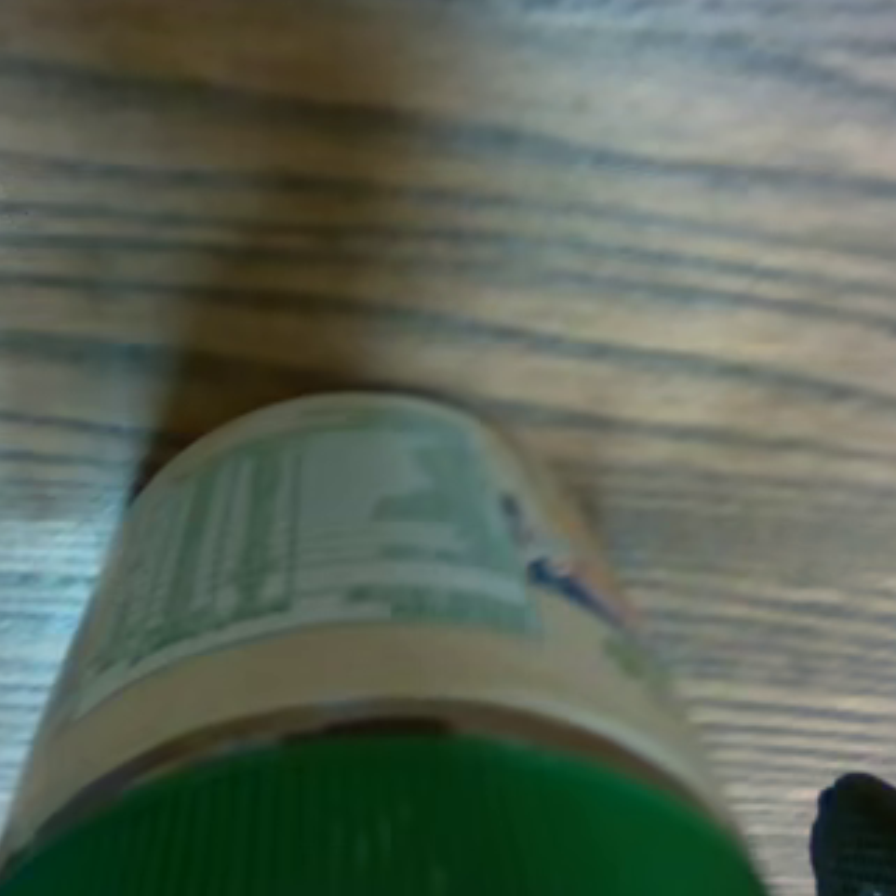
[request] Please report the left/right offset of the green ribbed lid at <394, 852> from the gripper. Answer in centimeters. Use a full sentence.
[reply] With respect to the gripper tips, the lateral displacement of the green ribbed lid at <394, 852> is 0.1 cm to the right.
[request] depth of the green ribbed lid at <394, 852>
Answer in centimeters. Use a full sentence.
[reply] The green ribbed lid at <394, 852> is at a depth of 4.5 cm.
